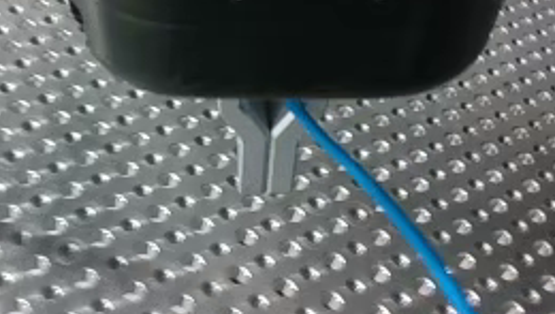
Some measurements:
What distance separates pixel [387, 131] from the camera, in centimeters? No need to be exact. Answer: I'd say 36 centimeters.
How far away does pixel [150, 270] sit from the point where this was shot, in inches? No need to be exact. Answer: Pixel [150, 270] sits about 10 inches away.
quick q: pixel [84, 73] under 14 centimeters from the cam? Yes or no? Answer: No.
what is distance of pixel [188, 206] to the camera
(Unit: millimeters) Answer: Looks like 296 millimeters.
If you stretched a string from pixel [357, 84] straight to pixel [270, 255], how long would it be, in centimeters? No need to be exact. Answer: It's about 20 centimeters.
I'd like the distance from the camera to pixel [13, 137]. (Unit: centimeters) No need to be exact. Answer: 29 centimeters.
